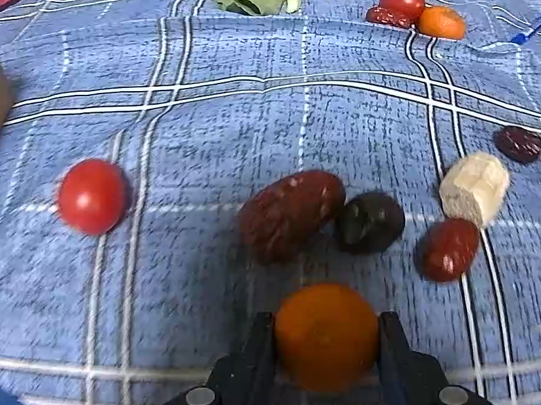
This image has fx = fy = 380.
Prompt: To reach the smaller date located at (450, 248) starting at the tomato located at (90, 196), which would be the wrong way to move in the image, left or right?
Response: Left.

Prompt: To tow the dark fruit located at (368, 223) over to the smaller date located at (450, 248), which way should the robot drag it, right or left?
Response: Right.

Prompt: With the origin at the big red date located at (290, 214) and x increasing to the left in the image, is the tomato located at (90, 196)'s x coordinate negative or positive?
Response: Positive.

